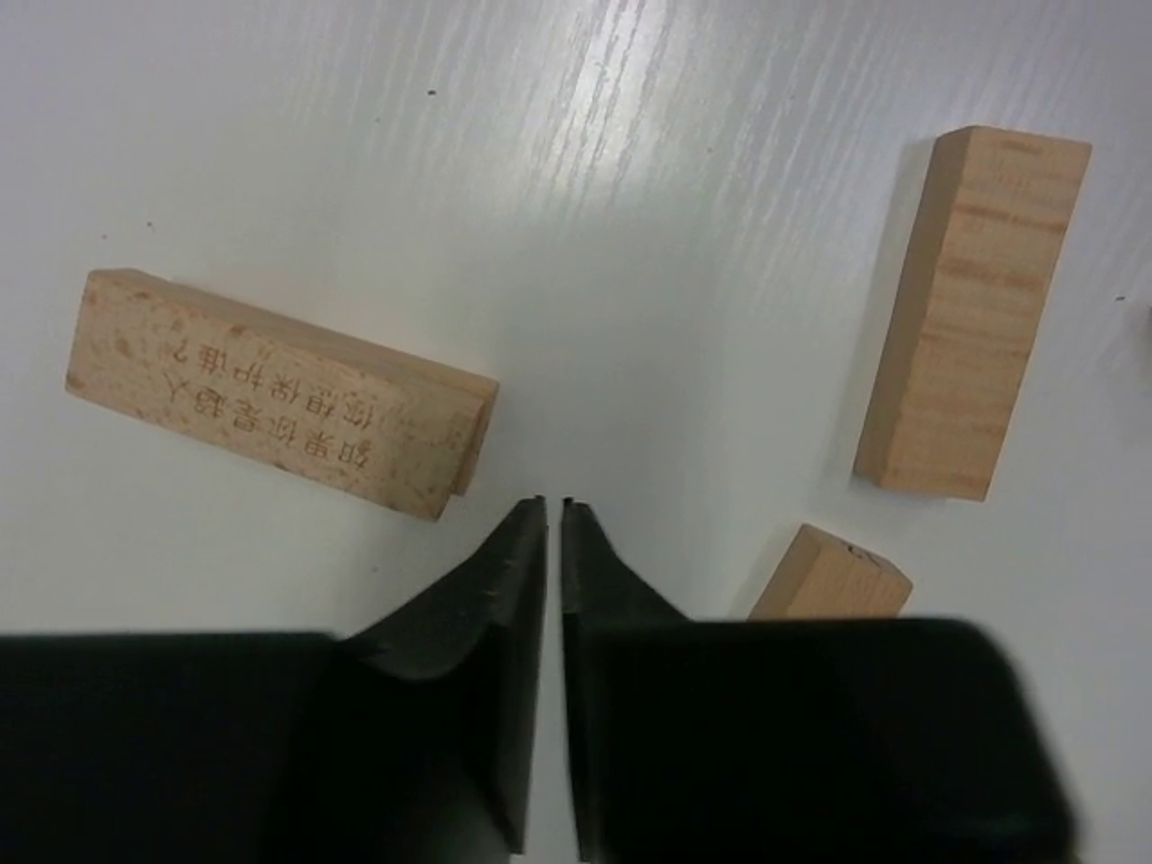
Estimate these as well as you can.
Tip to tip, the wooden block seen at [1001, 188] measures about 7.4 cm.
